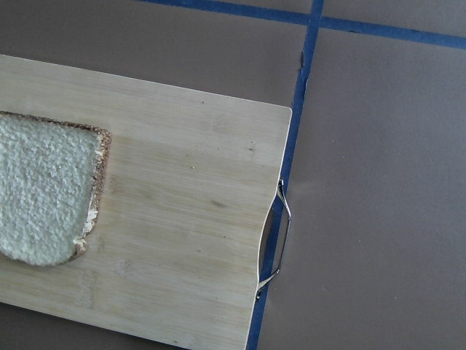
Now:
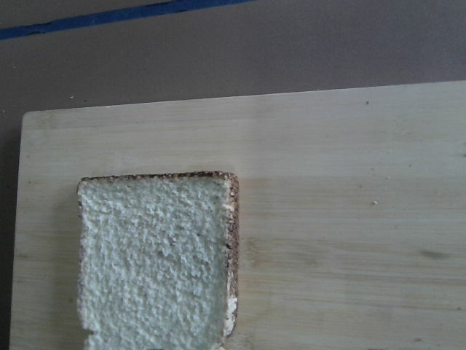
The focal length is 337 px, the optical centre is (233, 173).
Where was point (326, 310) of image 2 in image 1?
[151, 227]
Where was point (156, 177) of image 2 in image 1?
[52, 122]
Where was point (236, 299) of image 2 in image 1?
[96, 211]
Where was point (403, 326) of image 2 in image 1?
[192, 241]
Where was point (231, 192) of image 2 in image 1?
[102, 143]
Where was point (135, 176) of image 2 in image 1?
[37, 119]
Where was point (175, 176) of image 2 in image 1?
[66, 124]
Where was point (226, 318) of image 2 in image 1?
[86, 221]
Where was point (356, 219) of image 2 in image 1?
[180, 175]
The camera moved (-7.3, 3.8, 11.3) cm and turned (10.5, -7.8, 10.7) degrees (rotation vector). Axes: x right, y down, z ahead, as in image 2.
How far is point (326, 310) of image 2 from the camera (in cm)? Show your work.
Same point in image 1: (151, 227)
Lens distortion: small
Corrected for the turn = (151, 227) rotated by (-10.5, 7.8, -10.7) degrees = (213, 302)
Disparity in x = 213 - 326 = -113 px
Pixels from centre = 213 - 233 = -20 px
Depth = (focal length × move right - pixels from centre × move ahead) / disparity = (337 × (-7.3) - (-20) × 11.3) / (-113) = (-2460.1 - (-226)) / (-113) = -2234.1 / (-113) = 19.8 cm
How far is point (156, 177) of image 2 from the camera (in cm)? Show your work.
Same point in image 1: (52, 122)
Lens distortion: small
Corrected for the turn = (52, 122) rotated by (-10.5, 7.8, -10.7) degrees = (107, 213)
Disparity in x = 107 - 156 = -49 px
Pixels from centre = 107 - 233 = -126 px
Depth = (focal length × move right - pixels from centre × move ahead) / disparity = (337 × (-7.3) - (-126) × 11.3) / (-49) = (-2460.1 - (-1423.8)) / (-49) = -1036.3 / (-49) = 21.1 cm
